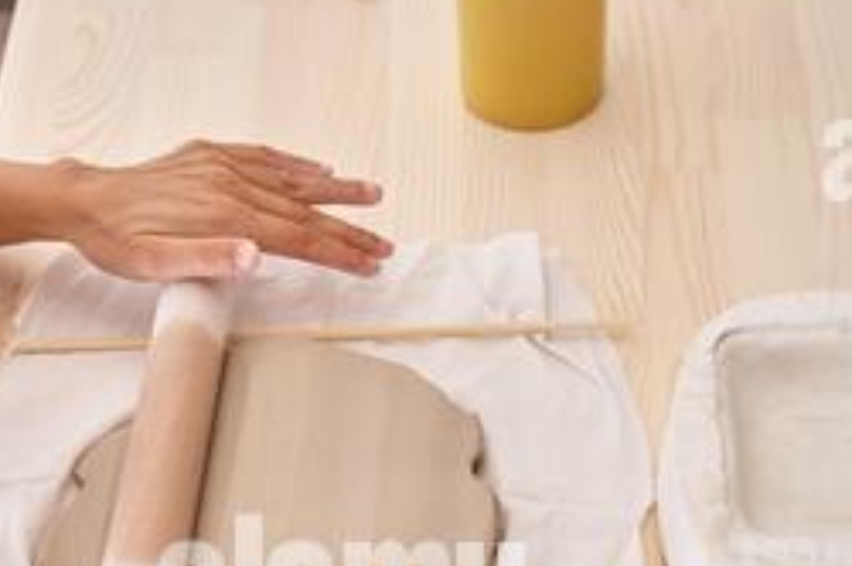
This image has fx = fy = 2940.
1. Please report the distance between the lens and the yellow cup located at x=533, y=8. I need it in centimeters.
About 149 cm from the camera.
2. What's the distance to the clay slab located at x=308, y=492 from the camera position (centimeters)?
137 cm from the camera.
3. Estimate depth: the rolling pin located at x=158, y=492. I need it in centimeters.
The rolling pin located at x=158, y=492 sits about 135 cm away.
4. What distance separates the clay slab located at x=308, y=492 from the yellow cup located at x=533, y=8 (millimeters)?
Best guess: 300 mm.
